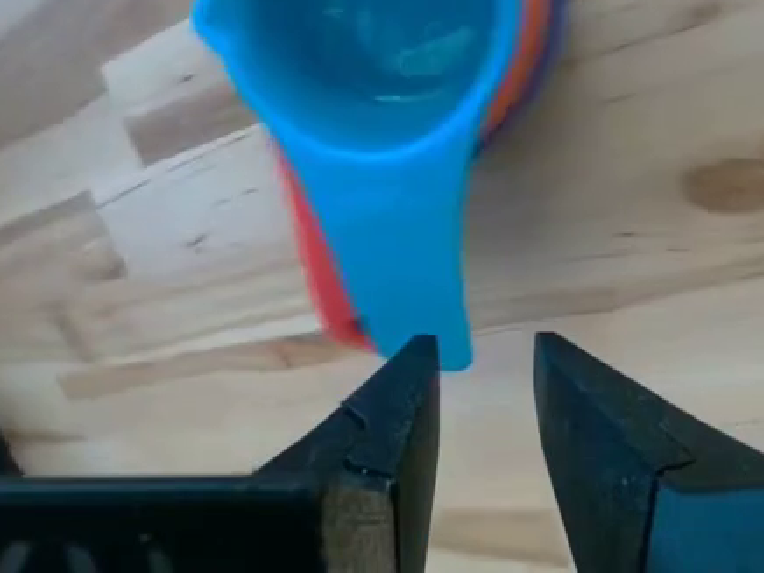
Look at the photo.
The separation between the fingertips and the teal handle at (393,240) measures 0.043 meters.
